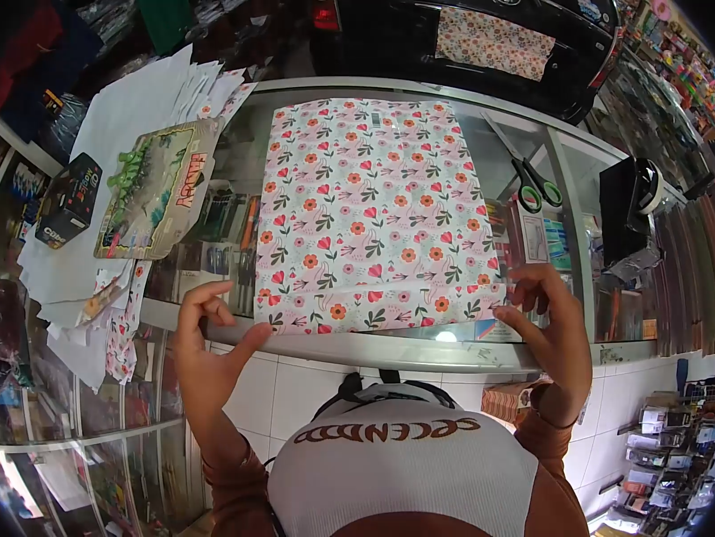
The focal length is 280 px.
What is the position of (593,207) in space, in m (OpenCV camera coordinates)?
(0.331, -0.089, 0.271)

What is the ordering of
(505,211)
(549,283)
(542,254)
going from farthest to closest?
1. (505,211)
2. (542,254)
3. (549,283)

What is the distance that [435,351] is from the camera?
231mm

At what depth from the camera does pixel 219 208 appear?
20.40 inches

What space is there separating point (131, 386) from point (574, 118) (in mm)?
2546

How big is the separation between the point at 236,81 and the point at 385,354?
44.2 cm

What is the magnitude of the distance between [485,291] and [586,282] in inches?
6.29

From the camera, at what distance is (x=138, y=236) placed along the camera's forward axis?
26.0 cm

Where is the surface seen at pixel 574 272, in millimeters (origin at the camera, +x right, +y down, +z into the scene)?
(269, 3, 262)

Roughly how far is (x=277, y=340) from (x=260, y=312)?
0.098ft

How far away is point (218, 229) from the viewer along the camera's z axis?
50.4cm

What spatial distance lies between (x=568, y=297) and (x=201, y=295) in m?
0.304

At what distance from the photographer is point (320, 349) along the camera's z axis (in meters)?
0.237

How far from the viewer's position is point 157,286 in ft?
1.466

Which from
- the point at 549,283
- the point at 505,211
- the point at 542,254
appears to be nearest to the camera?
the point at 549,283

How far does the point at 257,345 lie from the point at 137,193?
24.9cm

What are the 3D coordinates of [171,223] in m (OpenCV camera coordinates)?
(-0.222, -0.056, 0.272)

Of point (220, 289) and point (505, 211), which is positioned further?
point (505, 211)

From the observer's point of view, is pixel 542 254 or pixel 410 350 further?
pixel 542 254

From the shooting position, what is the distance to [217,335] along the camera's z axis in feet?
0.775

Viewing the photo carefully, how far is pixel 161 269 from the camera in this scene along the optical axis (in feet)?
1.494

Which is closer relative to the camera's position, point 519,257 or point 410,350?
point 410,350

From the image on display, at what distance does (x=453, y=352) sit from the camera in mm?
229
